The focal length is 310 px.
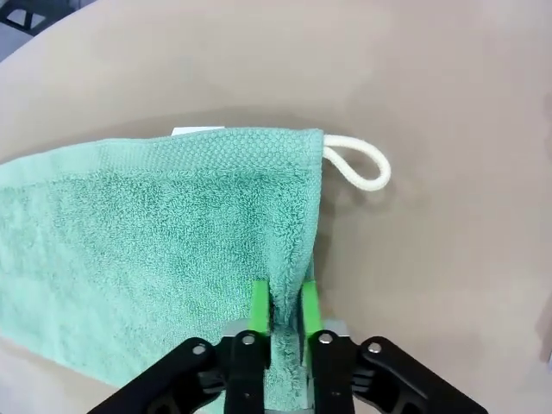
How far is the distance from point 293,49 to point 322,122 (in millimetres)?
40

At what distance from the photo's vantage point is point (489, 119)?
12.6 cm

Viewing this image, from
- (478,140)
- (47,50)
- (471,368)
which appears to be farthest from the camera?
(47,50)

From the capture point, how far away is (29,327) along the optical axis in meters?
0.201

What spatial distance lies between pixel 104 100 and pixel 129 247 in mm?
96

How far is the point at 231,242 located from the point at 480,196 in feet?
0.417

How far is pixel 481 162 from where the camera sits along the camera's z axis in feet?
0.431

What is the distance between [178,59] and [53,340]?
234 mm

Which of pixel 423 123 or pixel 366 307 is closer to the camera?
pixel 423 123

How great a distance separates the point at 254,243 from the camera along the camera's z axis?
0.479 ft

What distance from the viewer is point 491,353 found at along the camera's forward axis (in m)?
0.147

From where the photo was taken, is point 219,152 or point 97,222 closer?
point 219,152

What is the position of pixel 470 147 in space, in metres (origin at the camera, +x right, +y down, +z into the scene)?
(0.095, -0.032, 0.131)

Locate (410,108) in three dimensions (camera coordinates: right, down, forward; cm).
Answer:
(6.4, -5.0, 13.5)

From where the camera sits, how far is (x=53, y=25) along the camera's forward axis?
0.562 ft

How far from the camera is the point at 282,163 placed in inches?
5.20

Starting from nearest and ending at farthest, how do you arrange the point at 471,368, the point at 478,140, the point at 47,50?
the point at 478,140 < the point at 471,368 < the point at 47,50

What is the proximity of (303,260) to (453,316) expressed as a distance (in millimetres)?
95

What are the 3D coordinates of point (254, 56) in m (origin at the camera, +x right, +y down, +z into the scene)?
(-0.011, -0.080, 0.146)

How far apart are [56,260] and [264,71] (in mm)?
186

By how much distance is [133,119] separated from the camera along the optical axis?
0.554 ft

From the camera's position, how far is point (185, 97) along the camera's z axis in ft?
0.520

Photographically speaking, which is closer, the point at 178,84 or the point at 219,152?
the point at 219,152
